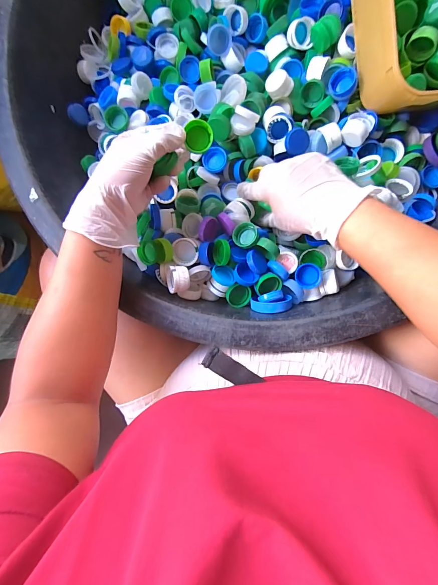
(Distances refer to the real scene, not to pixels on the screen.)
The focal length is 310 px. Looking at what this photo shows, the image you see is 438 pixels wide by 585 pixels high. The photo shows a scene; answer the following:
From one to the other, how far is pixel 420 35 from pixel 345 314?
32.9cm

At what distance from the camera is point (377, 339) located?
39.2 centimetres

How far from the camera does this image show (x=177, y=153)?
1.059 ft

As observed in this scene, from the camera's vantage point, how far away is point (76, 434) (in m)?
0.270

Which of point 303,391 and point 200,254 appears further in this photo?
point 200,254

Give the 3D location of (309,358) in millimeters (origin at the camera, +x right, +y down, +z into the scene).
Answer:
(99, 72, 332)

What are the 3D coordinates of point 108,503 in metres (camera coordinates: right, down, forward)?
(-0.065, 0.125, 0.180)

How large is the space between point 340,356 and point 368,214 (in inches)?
5.97

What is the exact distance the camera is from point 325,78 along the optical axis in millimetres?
379

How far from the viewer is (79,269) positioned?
28.6 cm

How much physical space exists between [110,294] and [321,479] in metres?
0.241

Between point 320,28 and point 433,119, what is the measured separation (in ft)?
0.612

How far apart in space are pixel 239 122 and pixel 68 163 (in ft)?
0.784

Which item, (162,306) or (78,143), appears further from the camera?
(78,143)

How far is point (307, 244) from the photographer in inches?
14.72

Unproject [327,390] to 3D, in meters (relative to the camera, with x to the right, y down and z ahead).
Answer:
(0.090, 0.081, 0.253)

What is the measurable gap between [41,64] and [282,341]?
1.567ft

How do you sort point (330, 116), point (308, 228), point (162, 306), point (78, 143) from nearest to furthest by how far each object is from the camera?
1. point (308, 228)
2. point (162, 306)
3. point (330, 116)
4. point (78, 143)

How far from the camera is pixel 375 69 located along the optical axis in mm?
344

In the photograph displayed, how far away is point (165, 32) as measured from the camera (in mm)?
428

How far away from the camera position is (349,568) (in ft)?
0.475

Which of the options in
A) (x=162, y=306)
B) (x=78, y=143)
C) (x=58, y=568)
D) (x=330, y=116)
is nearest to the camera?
(x=58, y=568)

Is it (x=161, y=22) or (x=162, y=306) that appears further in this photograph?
(x=161, y=22)
